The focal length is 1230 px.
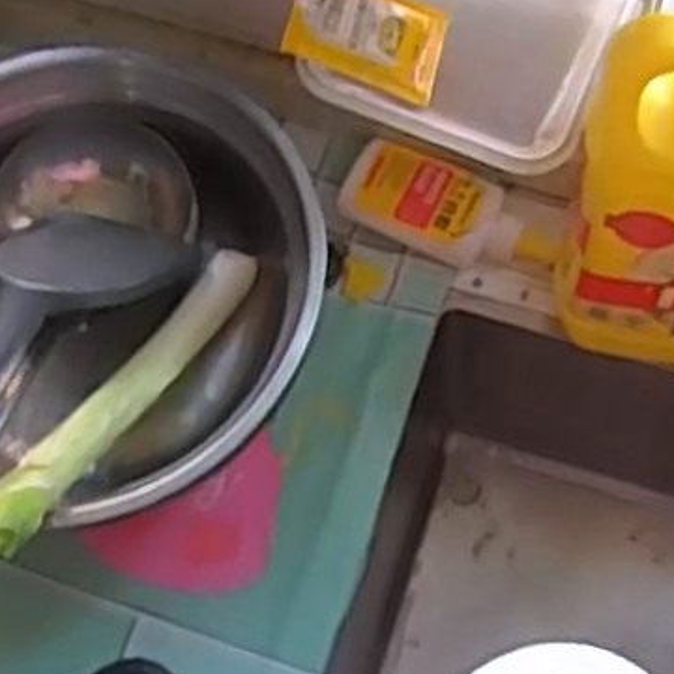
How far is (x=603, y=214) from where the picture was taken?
563mm

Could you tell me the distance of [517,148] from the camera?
0.572m

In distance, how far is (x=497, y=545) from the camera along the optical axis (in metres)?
0.881

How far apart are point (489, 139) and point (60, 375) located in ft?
0.851

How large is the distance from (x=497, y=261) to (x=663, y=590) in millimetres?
291

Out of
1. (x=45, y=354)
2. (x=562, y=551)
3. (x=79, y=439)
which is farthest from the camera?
(x=562, y=551)

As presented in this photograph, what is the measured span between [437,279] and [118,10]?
25.1 cm

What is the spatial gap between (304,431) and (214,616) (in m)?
0.111

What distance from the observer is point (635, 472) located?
915 millimetres

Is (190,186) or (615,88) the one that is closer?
(615,88)

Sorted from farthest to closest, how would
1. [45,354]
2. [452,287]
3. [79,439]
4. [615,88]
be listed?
[452,287] → [45,354] → [79,439] → [615,88]

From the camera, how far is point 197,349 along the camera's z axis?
0.660m

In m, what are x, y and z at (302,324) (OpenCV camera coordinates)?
(-0.016, -0.006, 0.586)

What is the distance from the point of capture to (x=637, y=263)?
581 millimetres

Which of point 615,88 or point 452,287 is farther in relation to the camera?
point 452,287

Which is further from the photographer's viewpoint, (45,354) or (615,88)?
(45,354)

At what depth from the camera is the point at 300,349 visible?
585mm

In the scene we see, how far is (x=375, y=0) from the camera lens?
0.597 m

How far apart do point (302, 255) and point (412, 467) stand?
0.277 metres

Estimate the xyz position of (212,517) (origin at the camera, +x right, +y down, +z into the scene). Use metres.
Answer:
(-0.067, 0.096, 0.676)

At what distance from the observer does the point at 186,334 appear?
25.80 inches

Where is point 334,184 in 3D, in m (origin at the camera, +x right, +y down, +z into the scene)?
(-0.002, -0.092, 0.740)

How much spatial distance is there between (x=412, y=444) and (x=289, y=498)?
0.592 feet
